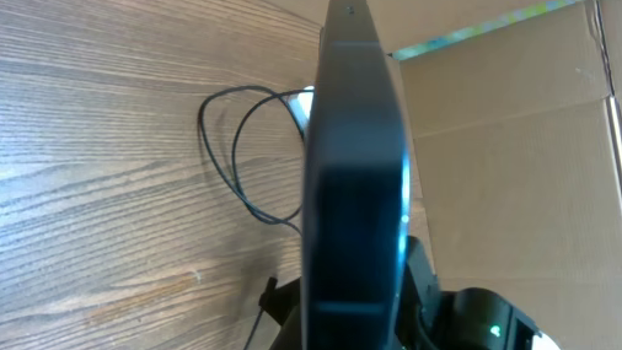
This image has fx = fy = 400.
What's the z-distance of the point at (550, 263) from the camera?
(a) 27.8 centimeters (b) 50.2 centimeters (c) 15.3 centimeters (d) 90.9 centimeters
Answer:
d
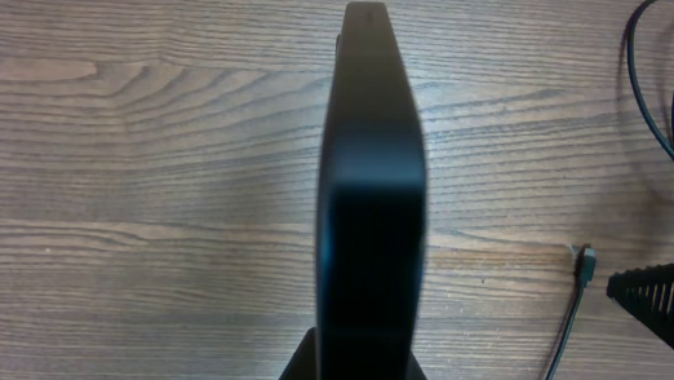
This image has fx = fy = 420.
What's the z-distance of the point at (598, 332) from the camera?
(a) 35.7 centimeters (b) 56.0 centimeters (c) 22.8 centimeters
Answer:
a
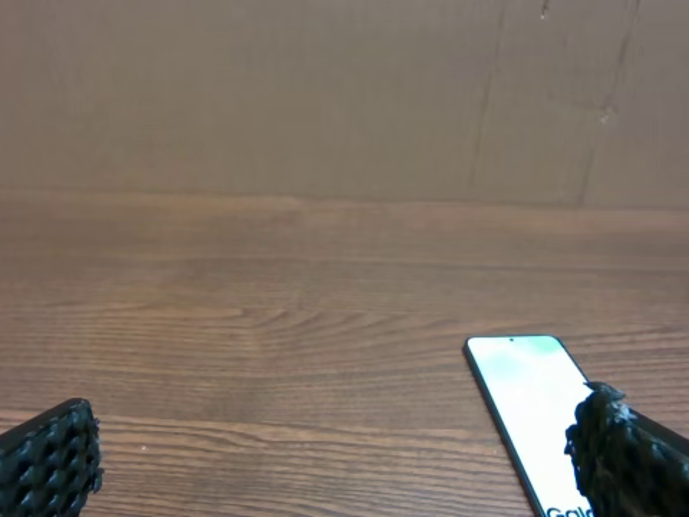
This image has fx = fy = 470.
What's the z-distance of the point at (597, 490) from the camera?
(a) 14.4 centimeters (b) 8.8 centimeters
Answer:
b
